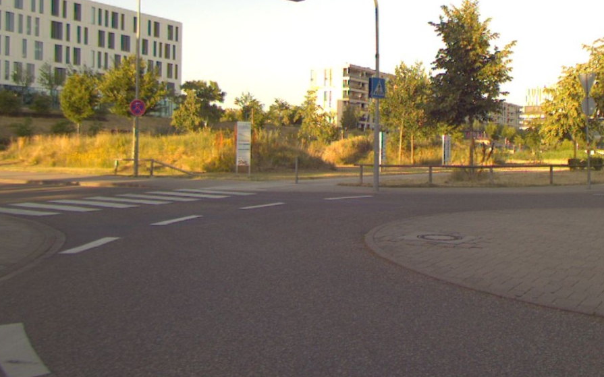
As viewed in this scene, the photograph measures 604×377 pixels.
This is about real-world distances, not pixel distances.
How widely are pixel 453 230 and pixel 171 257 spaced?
15.6 ft

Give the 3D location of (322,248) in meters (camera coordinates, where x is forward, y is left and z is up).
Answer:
(9.46, -0.31, -0.81)

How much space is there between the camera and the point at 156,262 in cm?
872

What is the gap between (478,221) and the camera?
12.3 meters

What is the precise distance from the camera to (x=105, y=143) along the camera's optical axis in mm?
38809

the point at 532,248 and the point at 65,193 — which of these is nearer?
the point at 532,248

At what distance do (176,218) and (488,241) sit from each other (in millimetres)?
6287

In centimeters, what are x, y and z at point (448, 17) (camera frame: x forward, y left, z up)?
(2481, -562, 629)

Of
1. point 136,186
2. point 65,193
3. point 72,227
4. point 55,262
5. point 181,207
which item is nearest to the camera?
point 55,262

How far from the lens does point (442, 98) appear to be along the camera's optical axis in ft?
77.7

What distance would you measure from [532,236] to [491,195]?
805cm

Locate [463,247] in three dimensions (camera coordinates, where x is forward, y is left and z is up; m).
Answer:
(9.20, -2.26, -0.80)

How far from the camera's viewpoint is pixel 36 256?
9472 millimetres

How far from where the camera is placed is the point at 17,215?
14101 mm

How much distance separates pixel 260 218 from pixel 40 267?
530 centimetres

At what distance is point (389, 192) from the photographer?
62.0 feet

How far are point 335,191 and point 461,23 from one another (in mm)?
9256

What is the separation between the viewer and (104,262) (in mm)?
8740

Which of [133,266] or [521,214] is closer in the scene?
[133,266]

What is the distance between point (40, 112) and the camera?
267 ft

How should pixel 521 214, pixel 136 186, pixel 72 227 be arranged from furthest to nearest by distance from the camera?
1. pixel 136 186
2. pixel 521 214
3. pixel 72 227

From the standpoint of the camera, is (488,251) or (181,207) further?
(181,207)

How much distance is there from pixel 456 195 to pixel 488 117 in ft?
27.7
